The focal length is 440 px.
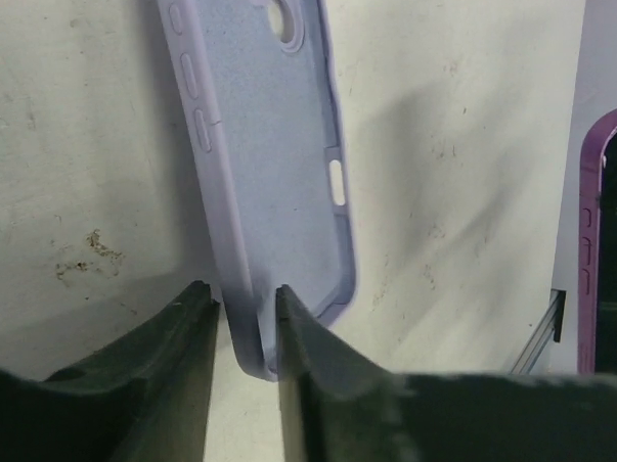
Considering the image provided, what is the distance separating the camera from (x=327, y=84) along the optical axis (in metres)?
0.180

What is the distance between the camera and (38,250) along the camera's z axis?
113 millimetres

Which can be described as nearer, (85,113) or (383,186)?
(85,113)

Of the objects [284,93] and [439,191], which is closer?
[284,93]

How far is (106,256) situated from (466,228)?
0.294 m

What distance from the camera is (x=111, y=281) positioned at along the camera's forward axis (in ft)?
0.430

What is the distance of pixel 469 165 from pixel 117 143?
27.9cm

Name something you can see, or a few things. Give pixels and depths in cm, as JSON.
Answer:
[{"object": "case", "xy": [266, 124], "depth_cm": 15.2}]

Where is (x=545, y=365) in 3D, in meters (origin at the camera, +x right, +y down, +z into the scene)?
(0.369, 0.211, 0.730)

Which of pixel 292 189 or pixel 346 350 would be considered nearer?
pixel 346 350

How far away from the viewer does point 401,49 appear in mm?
241

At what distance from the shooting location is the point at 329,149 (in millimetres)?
186

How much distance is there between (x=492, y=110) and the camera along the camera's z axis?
360mm

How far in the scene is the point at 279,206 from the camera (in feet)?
0.533

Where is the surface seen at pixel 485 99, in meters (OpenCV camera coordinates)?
(0.129, -0.097, 0.343)

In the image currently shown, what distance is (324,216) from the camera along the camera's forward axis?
0.618 feet

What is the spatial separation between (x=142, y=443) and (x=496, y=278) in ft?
1.431
